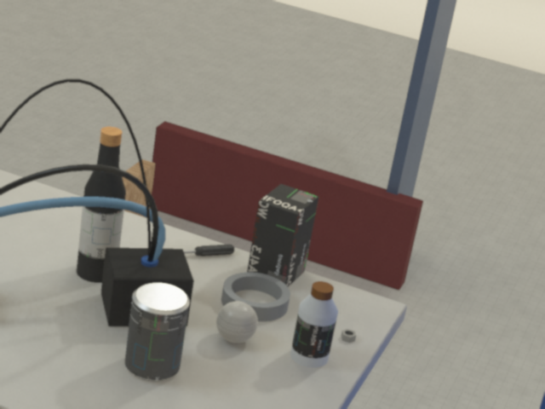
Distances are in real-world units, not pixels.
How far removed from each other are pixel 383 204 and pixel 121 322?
7.141 ft

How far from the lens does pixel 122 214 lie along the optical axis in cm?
182.9

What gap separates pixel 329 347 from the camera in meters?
1.743

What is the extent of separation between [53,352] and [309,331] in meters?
0.345

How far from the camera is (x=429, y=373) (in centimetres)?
354.7

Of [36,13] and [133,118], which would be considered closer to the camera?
[133,118]

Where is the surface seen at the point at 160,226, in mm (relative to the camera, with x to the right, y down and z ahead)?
(-158, 31, 1784)

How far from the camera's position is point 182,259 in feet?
5.898

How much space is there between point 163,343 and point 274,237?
32.6 cm

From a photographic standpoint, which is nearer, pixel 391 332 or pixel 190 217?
pixel 391 332

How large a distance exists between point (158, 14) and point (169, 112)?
3.888ft

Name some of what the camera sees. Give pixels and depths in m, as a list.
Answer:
- bottle [315, 326]: 1.715 m

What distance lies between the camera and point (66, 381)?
1627 millimetres

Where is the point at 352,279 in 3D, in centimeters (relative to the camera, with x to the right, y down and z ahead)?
(25.2, 23.6, 396.4)

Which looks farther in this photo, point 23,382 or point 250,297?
point 250,297

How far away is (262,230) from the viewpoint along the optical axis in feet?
6.219

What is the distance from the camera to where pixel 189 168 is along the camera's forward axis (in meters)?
4.068

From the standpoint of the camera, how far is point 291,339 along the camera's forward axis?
1.800 meters
